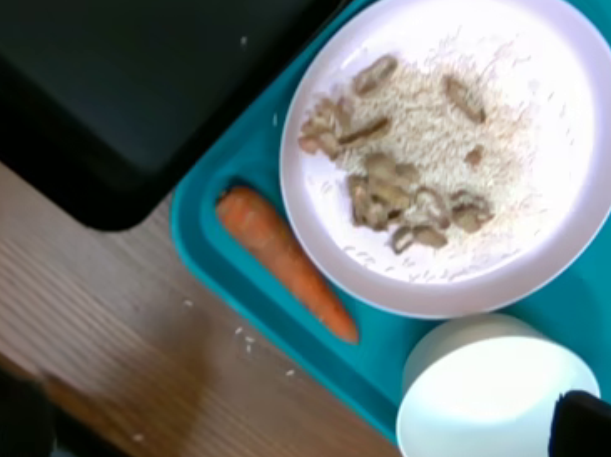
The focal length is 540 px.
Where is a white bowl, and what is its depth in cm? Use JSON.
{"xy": [423, 287], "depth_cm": 32.7}
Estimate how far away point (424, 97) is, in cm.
28.4
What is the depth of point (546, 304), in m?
0.342
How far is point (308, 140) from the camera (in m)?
0.293
